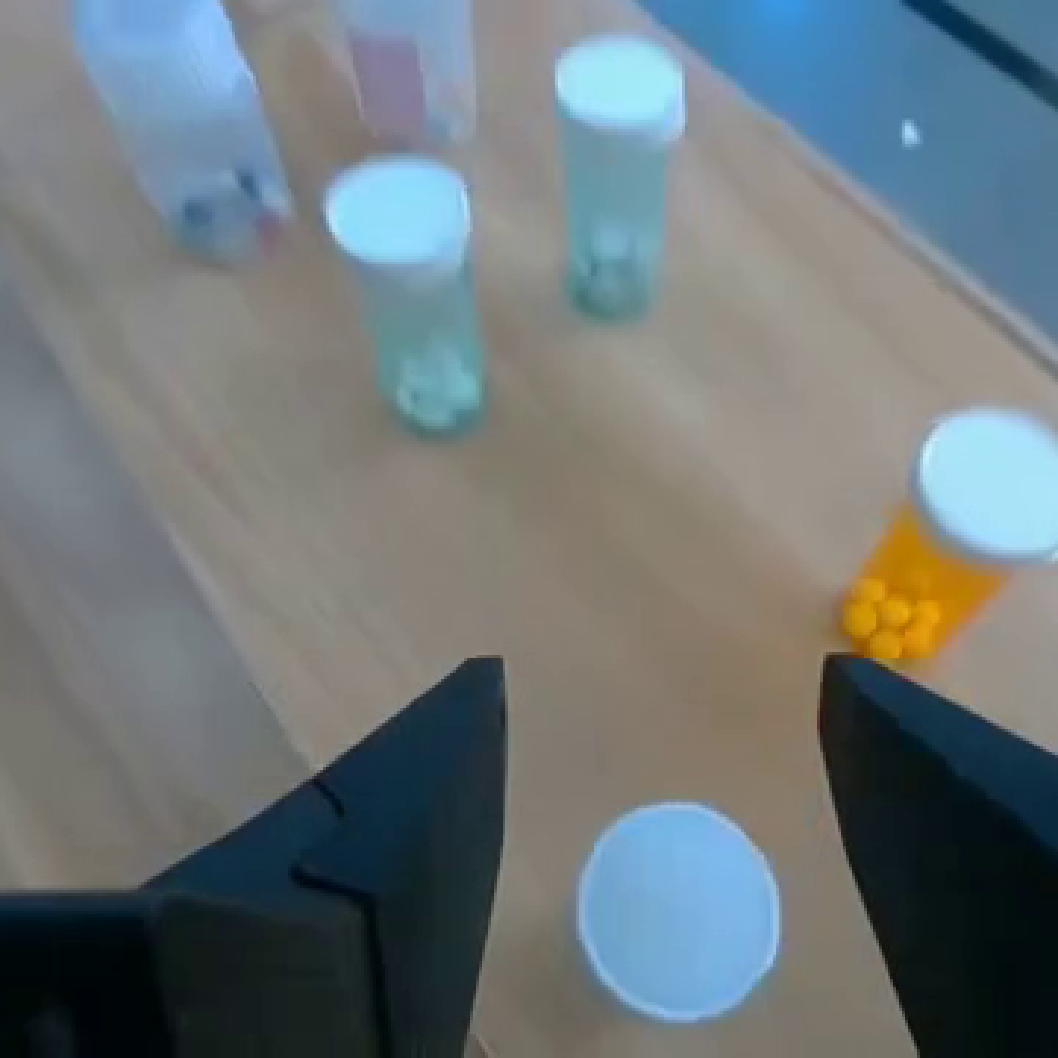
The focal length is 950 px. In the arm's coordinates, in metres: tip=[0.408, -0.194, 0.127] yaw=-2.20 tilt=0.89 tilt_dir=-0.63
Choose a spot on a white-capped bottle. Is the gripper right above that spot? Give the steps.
White-capped bottle: at (680, 903)
Where the gripper would land: (644, 852)
Offset right in the picture ≈ 0.001 m
Offset up in the picture ≈ -0.019 m
Picture right, in the arm's axes = (cos(yaw), sin(yaw)) = (cos(-2.20), sin(-2.20)) = (-0.589, -0.808)
Picture up, in the arm's axes = (-sin(yaw), cos(yaw)) = (0.808, -0.589)
Move = offset right · picture right + offset up · picture up = 0.001 · (-0.589, -0.808) + (-0.019) · (0.808, -0.589) = (-0.016, 0.010) m
Target = tip + move = (0.408, -0.194) + (-0.016, 0.010) = (0.392, -0.184) m
Length of the move = √((-0.016)² + 0.010²) = 0.019 m
Lined up (within 0.02 m)? 0.019 < 0.02, so yes
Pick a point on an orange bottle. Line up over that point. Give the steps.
Orange bottle: at (956, 545)
Where the gripper would land: (644, 852)
Offset right in the picture ≈ 0.047 m
Offset up in the picture ≈ 0.034 m
Picture right, in the arm's axes = (cos(yaw), sin(yaw)) = (cos(-2.20), sin(-2.20)) = (-0.589, -0.808)
Picture up, in the arm's axes = (-sin(yaw), cos(yaw)) = (0.808, -0.589)
Move = offset right · picture right + offset up · picture up = 0.047 · (-0.589, -0.808) + 0.034 · (0.808, -0.589) = (0.000, -0.058) m
Target = tip + move = (0.408, -0.194) + (0.000, -0.058) = (0.408, -0.252) m
Length of the move = √(0.000² + (-0.058)²) = 0.058 m
Already lined up (within 0.02 m)? 0.058 ≥ 0.02, so no
